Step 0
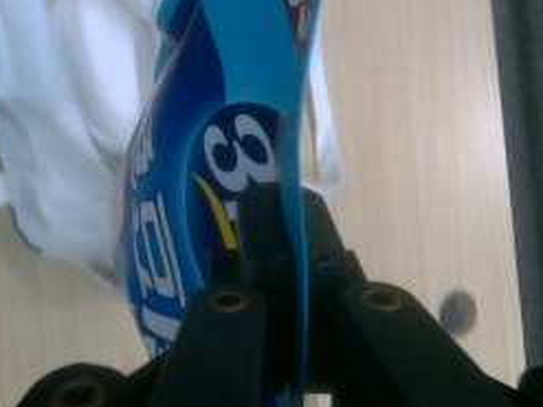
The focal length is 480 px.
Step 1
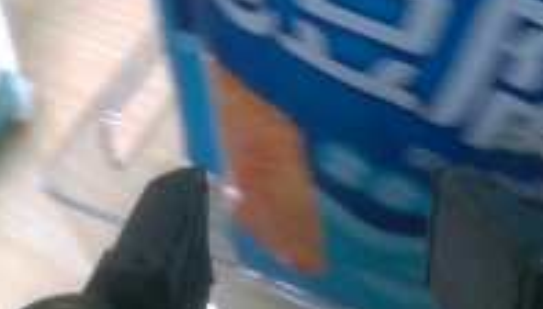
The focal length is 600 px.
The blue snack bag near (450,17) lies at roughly twelve centimetres from the camera.
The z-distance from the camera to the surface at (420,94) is fourteen centimetres.
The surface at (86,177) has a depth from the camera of twenty-nine centimetres.
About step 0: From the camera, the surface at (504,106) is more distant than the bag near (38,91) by one hundred four centimetres.
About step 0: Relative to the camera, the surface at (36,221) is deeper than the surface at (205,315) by twenty-eight centimetres.
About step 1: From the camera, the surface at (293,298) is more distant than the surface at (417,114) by eleven centimetres.
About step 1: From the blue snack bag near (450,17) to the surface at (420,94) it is two centimetres.
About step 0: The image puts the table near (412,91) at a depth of fifty centimetres.
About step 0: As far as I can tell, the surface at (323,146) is forty-six centimetres from the camera.
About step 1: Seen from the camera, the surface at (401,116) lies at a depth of fourteen centimetres.
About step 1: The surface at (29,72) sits thirty-two centimetres from the camera.
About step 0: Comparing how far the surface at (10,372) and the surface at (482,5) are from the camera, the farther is the surface at (482,5).
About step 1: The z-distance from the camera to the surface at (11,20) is thirty-five centimetres.
